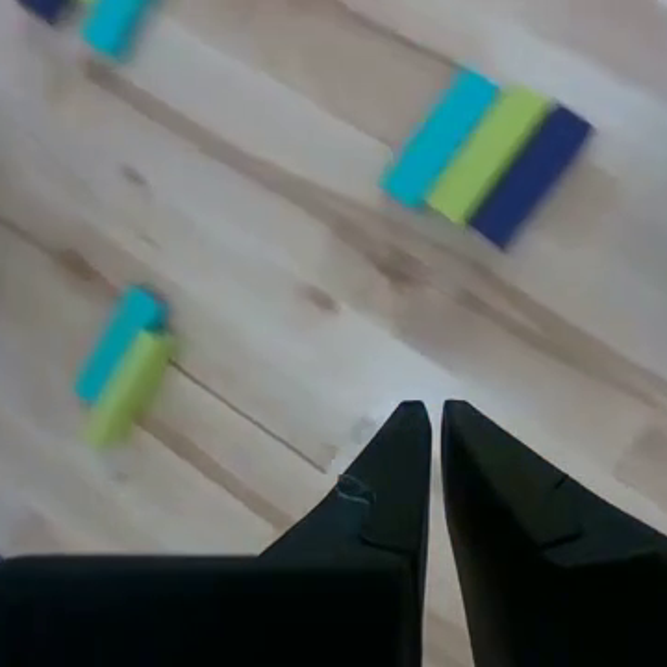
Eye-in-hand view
Question: To group a napkin with the yellow-green block at 521,108, which side of the photo, right or left, should it be placed on?
Answer: right

Question: If a curtain were drawn across the photo starting from the left edge, would the yellow-green block at 521,108 be hidden before the centre is?
Answer: no

